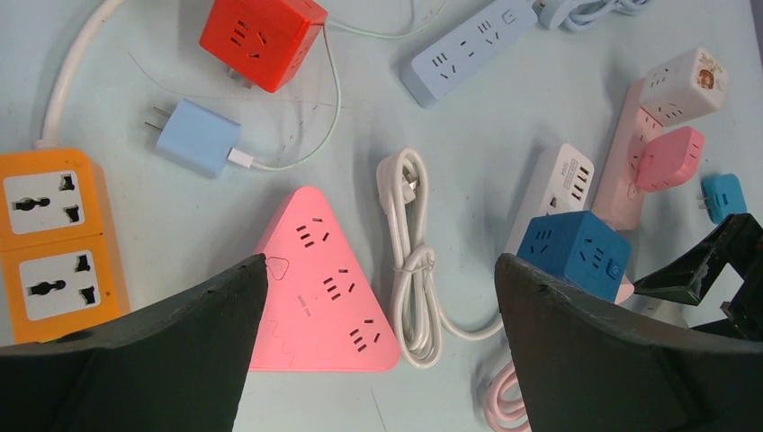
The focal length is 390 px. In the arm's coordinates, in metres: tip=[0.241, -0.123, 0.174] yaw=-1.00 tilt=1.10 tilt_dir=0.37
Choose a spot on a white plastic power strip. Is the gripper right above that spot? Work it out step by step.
White plastic power strip: pixel (449, 62)
Spot straight below the gripper: (310, 277)
Error right in the image ≈ 0.122 m
Error up in the image ≈ 0.197 m
Image right, in the arm's axes = (cos(yaw), sin(yaw)) = (cos(-1.00), sin(-1.00)) = (0.540, -0.841)
Image up, in the arm's axes = (-sin(yaw), cos(yaw)) = (0.841, 0.540)
Move = error right × image right + error up × image up = 0.122 × (0.540, -0.841) + 0.197 × (0.841, 0.540) = (0.232, 0.004) m
New position = tip + move = (0.241, -0.123) + (0.232, 0.004) = (0.473, -0.119) m
Length of the move = √(0.232² + 0.004²) = 0.232 m
Lined up (within 0.02 m)? 0.232 ≥ 0.02, so no
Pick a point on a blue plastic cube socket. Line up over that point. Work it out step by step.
Blue plastic cube socket: pixel (573, 247)
Spot straight below the gripper: (310, 277)
Error right in the image ≈ 0.187 m
Error up in the image ≈ 0.023 m
Image right, in the arm's axes = (cos(yaw), sin(yaw)) = (cos(-1.00), sin(-1.00)) = (0.540, -0.841)
Image up, in the arm's axes = (-sin(yaw), cos(yaw)) = (0.841, 0.540)
Move = error right × image right + error up × image up = 0.187 × (0.540, -0.841) + 0.023 × (0.841, 0.540) = (0.120, -0.145) m
New position = tip + move = (0.241, -0.123) + (0.120, -0.145) = (0.361, -0.268) m
Length of the move = √(0.120² + (-0.145)²) = 0.188 m
Lined up already (within 0.02 m)? 0.188 ≥ 0.02, so no
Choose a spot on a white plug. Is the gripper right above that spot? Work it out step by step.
White plug: pixel (685, 90)
Spot straight below the gripper: (310, 277)
Error right in the image ≈ 0.381 m
Error up in the image ≈ 0.199 m
Image right, in the arm's axes = (cos(yaw), sin(yaw)) = (cos(-1.00), sin(-1.00)) = (0.540, -0.841)
Image up, in the arm's axes = (-sin(yaw), cos(yaw)) = (0.841, 0.540)
Move = error right × image right + error up × image up = 0.381 × (0.540, -0.841) + 0.199 × (0.841, 0.540) = (0.373, -0.213) m
New position = tip + move = (0.241, -0.123) + (0.373, -0.213) = (0.614, -0.336) m
Length of the move = √(0.373² + (-0.213)²) = 0.430 m
Lined up (within 0.02 m)? 0.430 ≥ 0.02, so no
